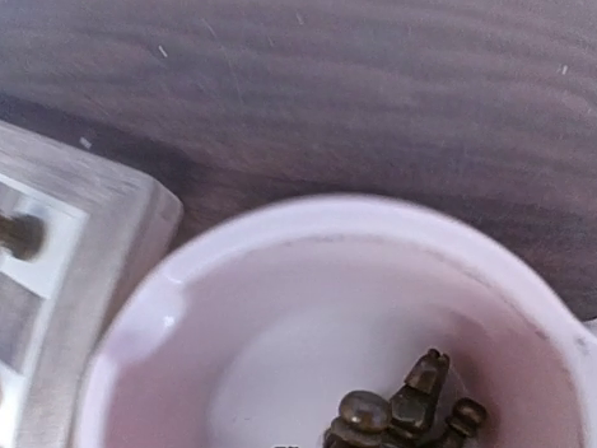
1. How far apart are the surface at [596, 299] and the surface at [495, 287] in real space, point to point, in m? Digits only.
0.074
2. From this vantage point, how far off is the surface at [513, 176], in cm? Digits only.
14.8
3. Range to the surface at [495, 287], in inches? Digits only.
3.8
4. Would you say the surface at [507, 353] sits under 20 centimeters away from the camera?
Yep.
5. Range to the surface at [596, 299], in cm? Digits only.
13.2
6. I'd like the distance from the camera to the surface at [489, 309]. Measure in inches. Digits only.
4.0
